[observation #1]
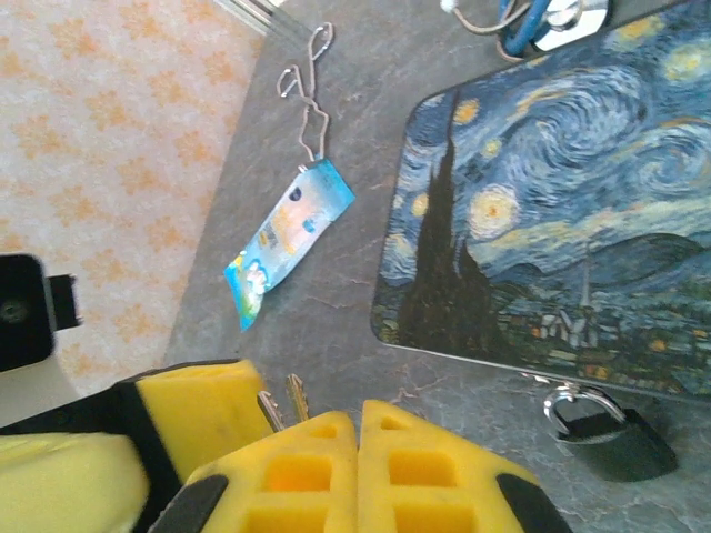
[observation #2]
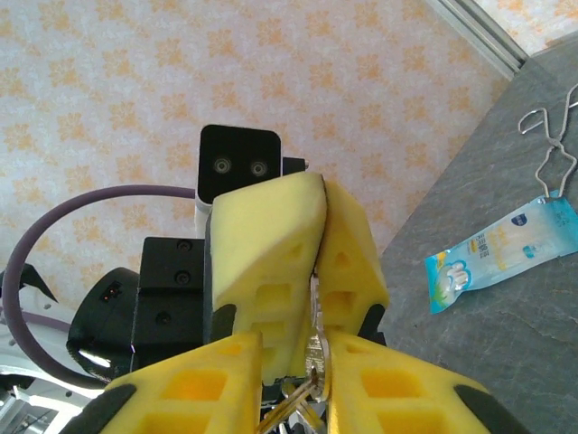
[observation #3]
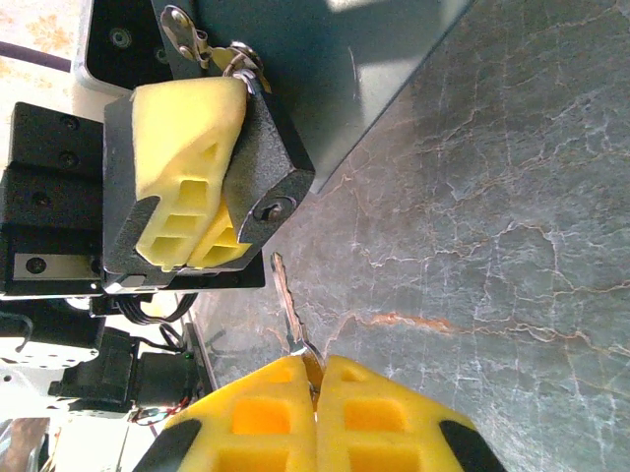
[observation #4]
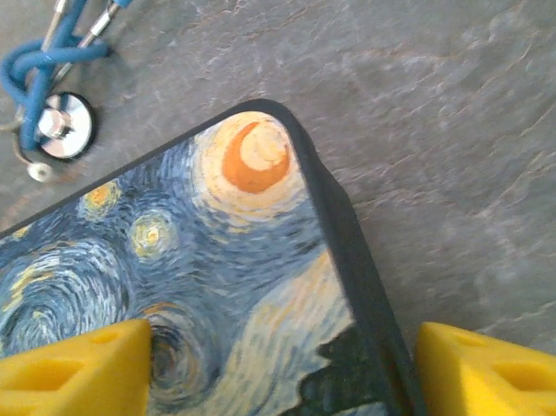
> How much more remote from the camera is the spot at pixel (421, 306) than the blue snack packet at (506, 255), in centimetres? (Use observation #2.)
roughly 8.5 cm
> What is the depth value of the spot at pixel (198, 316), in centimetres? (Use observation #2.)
roughly 13.9 cm
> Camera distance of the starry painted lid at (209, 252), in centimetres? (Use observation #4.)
roughly 9.4 cm
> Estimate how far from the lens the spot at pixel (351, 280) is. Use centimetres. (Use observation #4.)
roughly 8.0 cm
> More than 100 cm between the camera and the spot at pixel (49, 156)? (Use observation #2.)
no
